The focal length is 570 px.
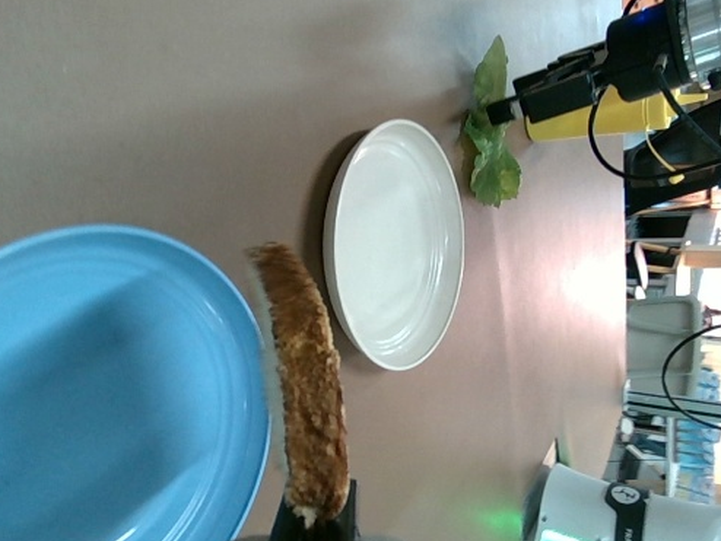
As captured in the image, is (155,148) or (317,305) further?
(155,148)

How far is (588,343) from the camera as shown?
1098 millimetres

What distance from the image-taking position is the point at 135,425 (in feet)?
0.911

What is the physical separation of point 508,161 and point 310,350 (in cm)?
56.6

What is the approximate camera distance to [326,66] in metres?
0.408

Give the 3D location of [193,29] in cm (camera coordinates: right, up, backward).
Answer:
(-9.1, 13.1, -31.3)

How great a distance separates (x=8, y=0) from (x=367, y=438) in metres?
0.369

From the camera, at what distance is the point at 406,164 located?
48.3 centimetres

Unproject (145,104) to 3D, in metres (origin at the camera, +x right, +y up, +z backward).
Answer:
(-0.109, 0.084, -0.289)

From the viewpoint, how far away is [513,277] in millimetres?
732

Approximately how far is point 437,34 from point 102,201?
0.383 m

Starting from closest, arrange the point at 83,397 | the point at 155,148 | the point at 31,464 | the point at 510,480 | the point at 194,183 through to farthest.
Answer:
the point at 31,464, the point at 83,397, the point at 155,148, the point at 194,183, the point at 510,480

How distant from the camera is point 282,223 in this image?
0.374m

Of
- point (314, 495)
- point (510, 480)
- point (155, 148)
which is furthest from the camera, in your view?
point (510, 480)

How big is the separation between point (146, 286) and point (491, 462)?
541mm

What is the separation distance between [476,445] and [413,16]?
45.9cm

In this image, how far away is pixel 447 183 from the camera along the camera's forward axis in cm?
52.0

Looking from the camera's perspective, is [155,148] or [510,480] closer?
[155,148]

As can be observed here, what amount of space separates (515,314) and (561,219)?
0.793ft

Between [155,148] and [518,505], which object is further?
[518,505]

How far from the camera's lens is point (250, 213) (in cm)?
35.0

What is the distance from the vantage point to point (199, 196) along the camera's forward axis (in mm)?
318

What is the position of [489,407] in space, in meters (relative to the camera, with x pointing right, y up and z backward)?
(0.157, -0.167, -0.680)
